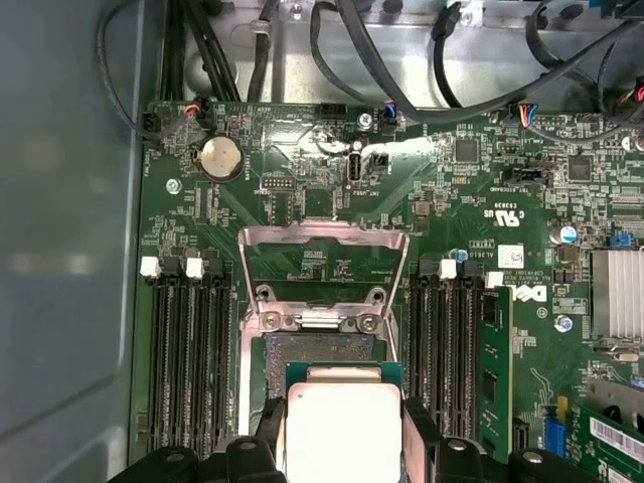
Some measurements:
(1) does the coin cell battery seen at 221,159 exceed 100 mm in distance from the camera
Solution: Yes
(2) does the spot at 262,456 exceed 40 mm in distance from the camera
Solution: Yes
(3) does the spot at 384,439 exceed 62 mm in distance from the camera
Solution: Yes
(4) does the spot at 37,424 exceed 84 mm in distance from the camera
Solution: Yes
